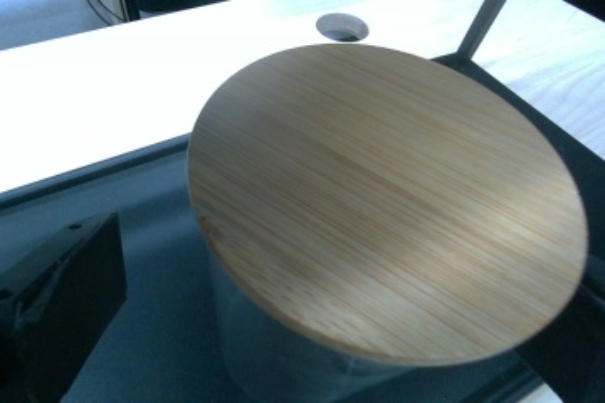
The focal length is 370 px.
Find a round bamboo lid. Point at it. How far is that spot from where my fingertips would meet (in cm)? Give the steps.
Where the fingertips would meet: pixel (286, 225), depth ≈ 11.4 cm
Round bamboo lid: pixel (387, 202), depth ≈ 5.9 cm
Forward = object depth − fingertip depth = 5.9 − 11.4 = -5.5 cm
Right of the fingertips ≈ 1.2 cm
Down from the fingertips ≈ -0.7 cm
Straight-line distance = √(forward² + right² + down²) = √((-5.5)² + 1.2² + (-0.7)²) = 5.7 cm
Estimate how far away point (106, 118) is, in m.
0.260
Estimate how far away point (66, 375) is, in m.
0.069
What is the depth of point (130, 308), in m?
0.175
